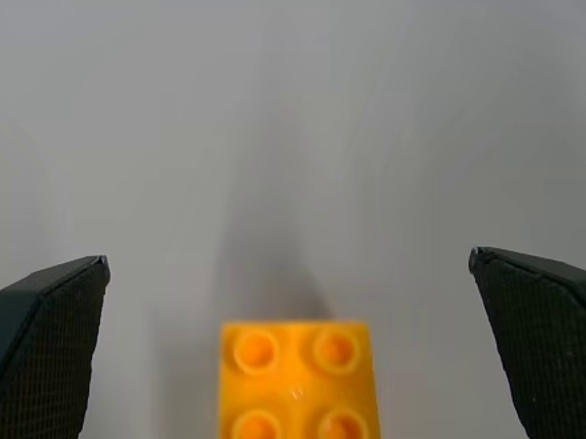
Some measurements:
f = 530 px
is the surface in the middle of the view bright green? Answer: no, it's grey
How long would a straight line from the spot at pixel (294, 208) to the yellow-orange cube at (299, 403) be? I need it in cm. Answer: 8.0 cm
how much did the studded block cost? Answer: can't tell from a photo
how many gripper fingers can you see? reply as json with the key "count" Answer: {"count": 2}
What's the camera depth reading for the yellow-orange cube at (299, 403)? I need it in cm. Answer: 11.4 cm
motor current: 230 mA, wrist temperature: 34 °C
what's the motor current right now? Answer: the motor current is 230 mA.
